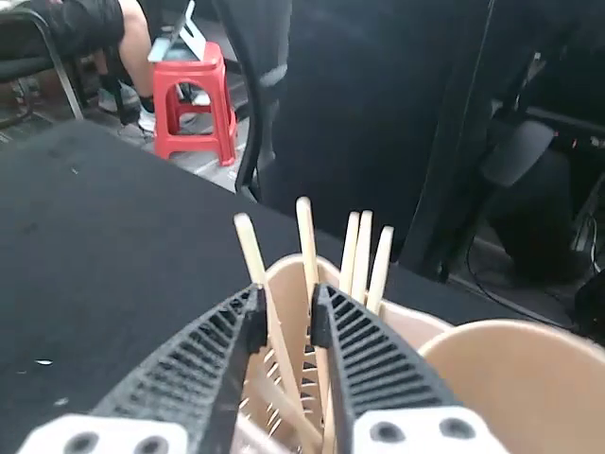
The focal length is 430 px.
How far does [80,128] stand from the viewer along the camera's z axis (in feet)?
1.784

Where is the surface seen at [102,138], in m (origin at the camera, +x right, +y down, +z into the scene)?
(-0.238, -0.100, 0.526)

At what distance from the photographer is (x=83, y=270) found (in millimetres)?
367

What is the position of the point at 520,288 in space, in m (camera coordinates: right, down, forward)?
(0.582, 0.175, 1.125)

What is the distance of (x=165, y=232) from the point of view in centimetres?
40.1

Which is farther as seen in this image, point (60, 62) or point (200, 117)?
point (200, 117)

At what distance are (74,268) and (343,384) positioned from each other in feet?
1.130

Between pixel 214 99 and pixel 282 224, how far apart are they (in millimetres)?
1278

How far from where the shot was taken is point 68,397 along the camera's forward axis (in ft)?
0.929

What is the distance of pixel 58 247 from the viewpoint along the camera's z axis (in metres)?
0.393

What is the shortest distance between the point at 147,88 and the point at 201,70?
0.367m

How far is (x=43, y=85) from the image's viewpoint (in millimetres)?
1897

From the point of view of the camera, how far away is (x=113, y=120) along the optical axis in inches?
74.40

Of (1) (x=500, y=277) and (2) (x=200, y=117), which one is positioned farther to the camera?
(2) (x=200, y=117)

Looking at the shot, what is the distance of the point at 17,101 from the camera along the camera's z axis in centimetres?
190.5

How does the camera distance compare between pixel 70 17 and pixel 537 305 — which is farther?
pixel 70 17

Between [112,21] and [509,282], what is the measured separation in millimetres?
1574

